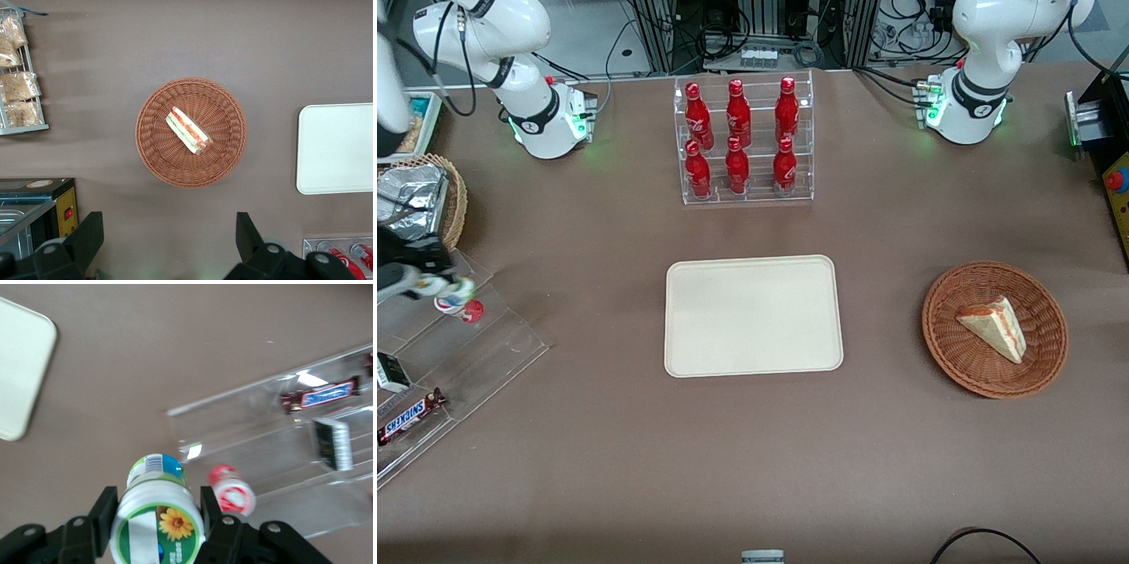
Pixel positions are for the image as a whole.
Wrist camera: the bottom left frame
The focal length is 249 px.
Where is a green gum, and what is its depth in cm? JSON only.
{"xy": [157, 519], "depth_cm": 13.5}
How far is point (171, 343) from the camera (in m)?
0.491
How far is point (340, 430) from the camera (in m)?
0.362
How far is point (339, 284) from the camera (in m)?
0.474
